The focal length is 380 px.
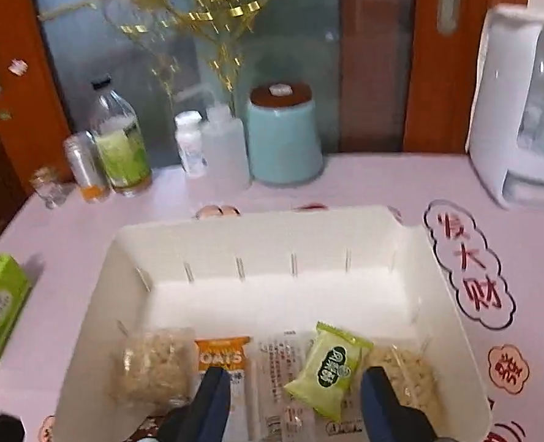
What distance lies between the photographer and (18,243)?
529mm

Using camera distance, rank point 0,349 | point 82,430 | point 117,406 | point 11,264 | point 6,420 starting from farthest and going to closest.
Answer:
point 11,264 → point 0,349 → point 117,406 → point 82,430 → point 6,420

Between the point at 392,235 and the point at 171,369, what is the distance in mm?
255

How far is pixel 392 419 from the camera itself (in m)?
0.07

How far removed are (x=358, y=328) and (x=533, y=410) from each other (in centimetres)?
19.9

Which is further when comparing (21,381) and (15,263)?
(15,263)

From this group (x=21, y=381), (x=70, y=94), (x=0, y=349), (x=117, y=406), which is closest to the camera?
(x=117, y=406)

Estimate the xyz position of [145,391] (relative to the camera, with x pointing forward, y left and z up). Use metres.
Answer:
(0.285, 0.112, -0.143)

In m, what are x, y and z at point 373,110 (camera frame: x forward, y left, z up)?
(0.613, -0.171, 0.196)

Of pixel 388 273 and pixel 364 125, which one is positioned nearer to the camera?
pixel 388 273

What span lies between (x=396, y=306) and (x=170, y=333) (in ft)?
0.76

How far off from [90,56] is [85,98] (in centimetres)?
7.7

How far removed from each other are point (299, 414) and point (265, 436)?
34 mm

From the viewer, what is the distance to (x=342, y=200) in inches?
20.43

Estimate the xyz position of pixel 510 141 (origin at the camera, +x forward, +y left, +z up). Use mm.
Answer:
(413, -306, 115)

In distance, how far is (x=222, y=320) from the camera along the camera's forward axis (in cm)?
37.7

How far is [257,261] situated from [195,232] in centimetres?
7.5

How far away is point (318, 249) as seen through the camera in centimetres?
39.1

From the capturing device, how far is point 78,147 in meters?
0.53

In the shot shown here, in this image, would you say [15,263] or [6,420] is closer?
[6,420]

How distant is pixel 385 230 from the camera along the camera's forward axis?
377 mm

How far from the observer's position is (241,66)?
563mm

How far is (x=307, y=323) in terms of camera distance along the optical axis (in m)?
0.36
